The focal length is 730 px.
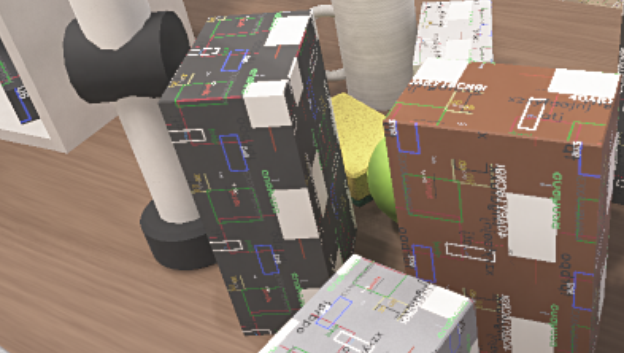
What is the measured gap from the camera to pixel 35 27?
0.652m

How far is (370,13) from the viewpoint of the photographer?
61.1 centimetres

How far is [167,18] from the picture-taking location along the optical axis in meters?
0.460

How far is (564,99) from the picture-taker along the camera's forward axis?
12.45 inches

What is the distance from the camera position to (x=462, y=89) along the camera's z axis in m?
0.338

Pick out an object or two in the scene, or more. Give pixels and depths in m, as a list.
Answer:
- box [262,161]: 0.390 m
- mug [373,32]: 0.621 m

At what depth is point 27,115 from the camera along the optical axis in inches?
28.64

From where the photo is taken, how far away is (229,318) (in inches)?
19.41
